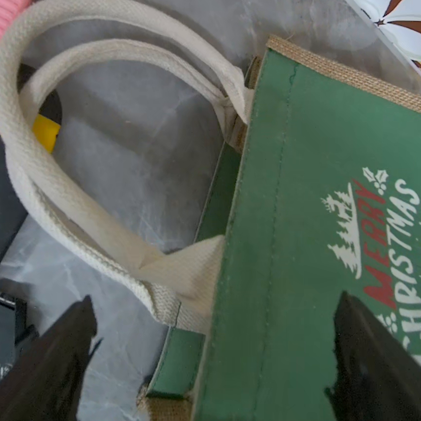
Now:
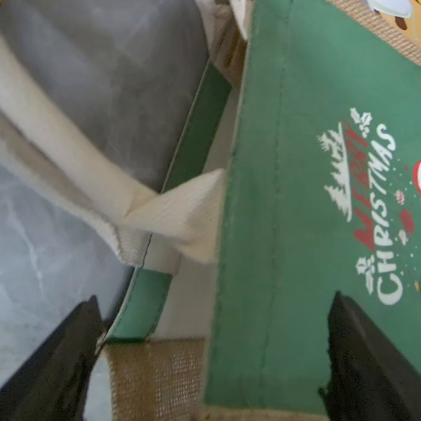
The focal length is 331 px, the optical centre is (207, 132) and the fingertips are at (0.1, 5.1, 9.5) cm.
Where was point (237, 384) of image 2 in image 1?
out of view
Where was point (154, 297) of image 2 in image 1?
[189, 356]
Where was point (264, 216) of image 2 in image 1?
[259, 274]
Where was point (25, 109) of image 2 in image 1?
[64, 197]
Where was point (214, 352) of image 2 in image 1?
[204, 391]
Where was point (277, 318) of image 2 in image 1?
[266, 365]
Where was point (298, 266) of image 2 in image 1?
[293, 320]
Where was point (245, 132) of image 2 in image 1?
[243, 203]
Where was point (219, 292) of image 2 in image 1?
[212, 339]
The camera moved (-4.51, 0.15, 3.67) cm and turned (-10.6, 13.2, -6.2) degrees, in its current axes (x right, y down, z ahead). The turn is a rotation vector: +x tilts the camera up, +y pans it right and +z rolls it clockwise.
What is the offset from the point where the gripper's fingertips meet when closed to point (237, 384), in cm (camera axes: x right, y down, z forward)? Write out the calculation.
Same point in image 1: out of view, so can't triangulate
Estimated depth ~ 10.3 cm
Right of the camera ~ 0.9 cm
Down from the camera ~ 7.3 cm
Offset = (right, down, depth) - fingertips = (0.9, 7.3, 10.3) - (0.1, 5.1, 9.5) = (0.8, 2.2, 0.8) cm
If I closed now, would that point be between the fingertips? no
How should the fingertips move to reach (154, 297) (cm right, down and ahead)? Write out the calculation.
Same point in image 1: (189, 356)
Lens distortion: small
Without the rotation = (189, 356) rotated by (10.6, -13.2, 6.2) degrees = (96, 277)
Parallax in x = 96 - 154 = -58 px
Pixels from centre = 96 - 207 = -111 px
Depth = (focal length * move right - pixels from centre * move ahead) / parallax = (331 * (-4.51) - (-111) * 3.67) / (-58) = (-1492.81 - (-407.37)) / (-58) = -1085.44 / (-58) = 18.7 cm
Right of the camera ~ -3.0 cm
Down from the camera ~ 8.7 cm
Offset = (right, down, depth) - fingertips = (-3.0, 8.7, 18.7) - (0.1, 5.1, 9.5) = (-3.1, 3.6, 9.2) cm
If I closed now, would that point be between the fingertips? no
